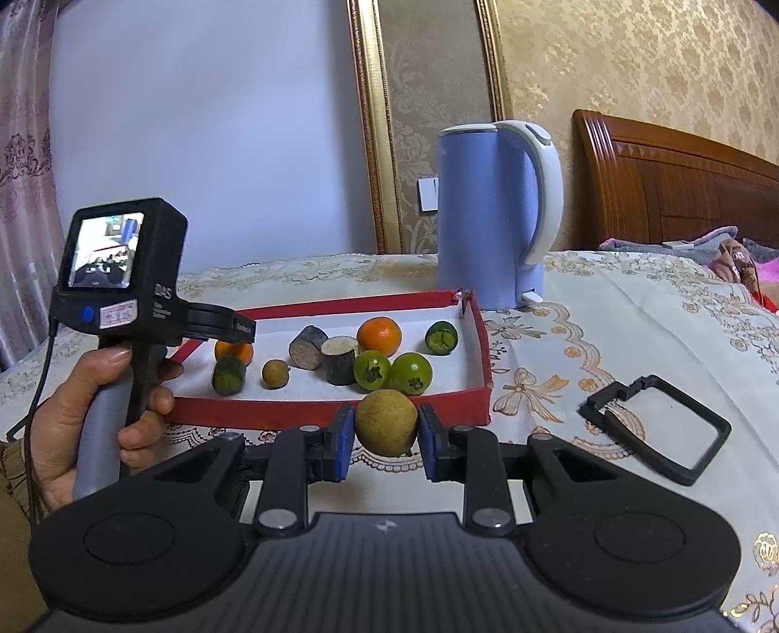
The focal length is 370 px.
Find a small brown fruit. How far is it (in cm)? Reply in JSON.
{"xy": [275, 374], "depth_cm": 32.4}
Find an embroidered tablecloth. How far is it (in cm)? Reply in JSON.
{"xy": [584, 341], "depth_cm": 34.2}
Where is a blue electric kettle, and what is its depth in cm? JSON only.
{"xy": [491, 214], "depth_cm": 40.5}
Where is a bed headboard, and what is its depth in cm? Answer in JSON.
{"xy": [682, 175], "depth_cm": 84.5}
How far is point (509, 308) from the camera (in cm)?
44.5
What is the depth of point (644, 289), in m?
0.45
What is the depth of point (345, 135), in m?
0.95
